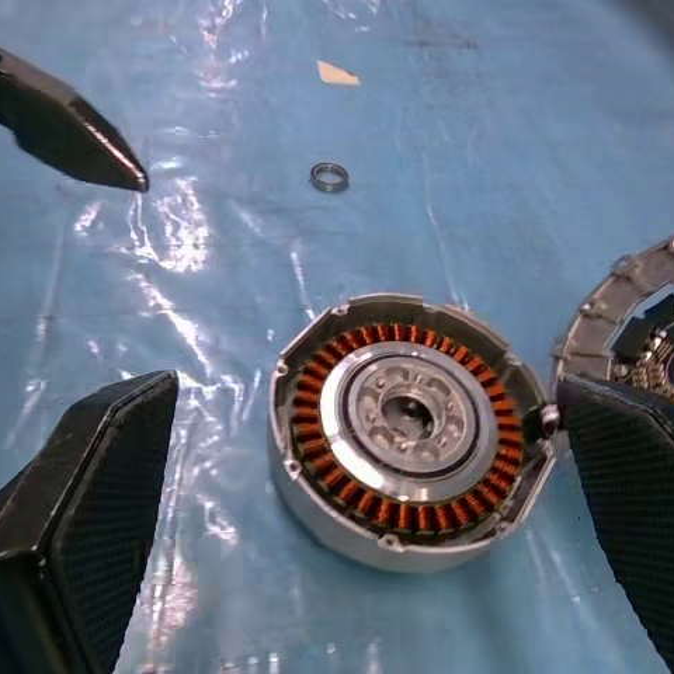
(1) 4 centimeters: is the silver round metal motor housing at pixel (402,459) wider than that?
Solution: Yes.
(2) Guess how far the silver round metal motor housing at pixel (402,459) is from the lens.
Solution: Approximately 16.2 centimeters.
